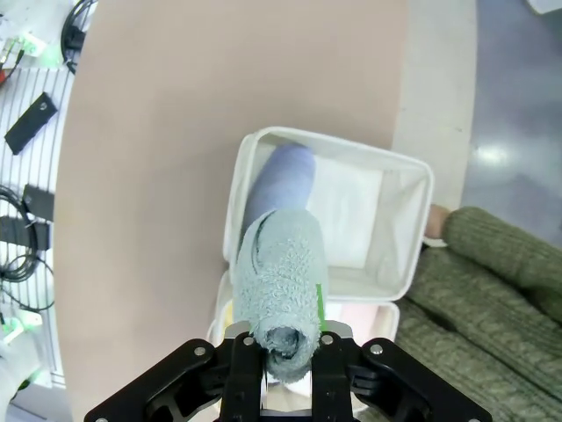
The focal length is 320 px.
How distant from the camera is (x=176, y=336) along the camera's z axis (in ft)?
1.782

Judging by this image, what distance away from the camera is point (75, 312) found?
1.618ft

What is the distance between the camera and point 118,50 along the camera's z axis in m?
0.440

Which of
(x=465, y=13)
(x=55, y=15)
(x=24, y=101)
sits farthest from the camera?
(x=465, y=13)

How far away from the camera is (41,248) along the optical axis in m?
0.579

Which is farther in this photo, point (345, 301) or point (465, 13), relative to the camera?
point (465, 13)

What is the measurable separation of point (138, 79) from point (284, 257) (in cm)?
46.8

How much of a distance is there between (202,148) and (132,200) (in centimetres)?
14.6

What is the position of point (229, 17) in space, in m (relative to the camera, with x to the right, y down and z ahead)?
(-0.090, -0.349, 0.470)

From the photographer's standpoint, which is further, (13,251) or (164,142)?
(13,251)

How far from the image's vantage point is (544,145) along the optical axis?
183.0 centimetres

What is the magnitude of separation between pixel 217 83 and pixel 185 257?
29.6 centimetres

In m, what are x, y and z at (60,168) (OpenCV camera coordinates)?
(-0.381, -0.087, 0.451)

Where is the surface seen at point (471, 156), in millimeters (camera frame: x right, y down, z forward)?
(1144, -372, 1655)

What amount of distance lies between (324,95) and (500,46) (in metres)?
2.059

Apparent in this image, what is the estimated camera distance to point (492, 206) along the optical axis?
5.775ft

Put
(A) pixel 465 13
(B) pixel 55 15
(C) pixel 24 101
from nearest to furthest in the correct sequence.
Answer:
(B) pixel 55 15 < (C) pixel 24 101 < (A) pixel 465 13

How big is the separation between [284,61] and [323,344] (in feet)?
1.675

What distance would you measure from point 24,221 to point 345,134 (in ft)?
2.334

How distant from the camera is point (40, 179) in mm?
565

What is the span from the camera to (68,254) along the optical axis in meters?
0.476

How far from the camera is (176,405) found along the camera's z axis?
0.088 meters

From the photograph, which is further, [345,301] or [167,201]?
[167,201]
